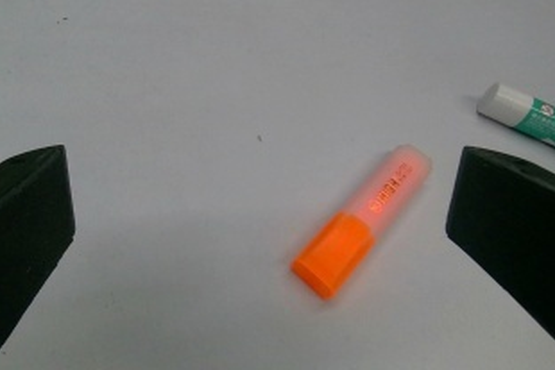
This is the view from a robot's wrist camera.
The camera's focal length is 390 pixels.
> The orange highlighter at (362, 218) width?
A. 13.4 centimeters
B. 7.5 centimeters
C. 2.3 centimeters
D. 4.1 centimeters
C.
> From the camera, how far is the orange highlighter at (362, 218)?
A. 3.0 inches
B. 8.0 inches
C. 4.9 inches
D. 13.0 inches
B.
